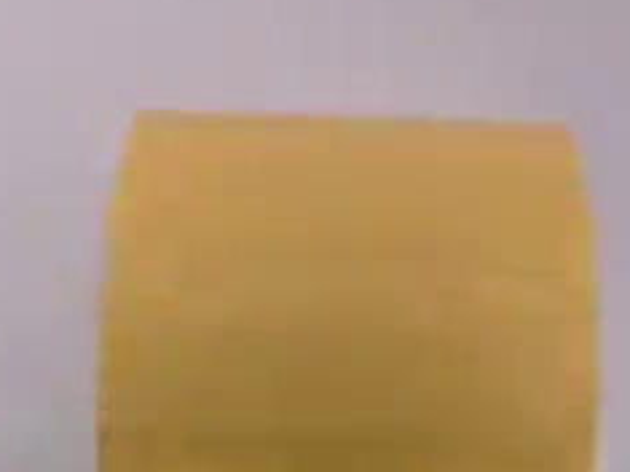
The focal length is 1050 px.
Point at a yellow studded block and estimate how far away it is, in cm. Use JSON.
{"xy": [347, 328], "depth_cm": 7.0}
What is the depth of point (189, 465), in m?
0.07
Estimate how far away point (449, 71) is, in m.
0.21
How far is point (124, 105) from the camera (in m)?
0.21
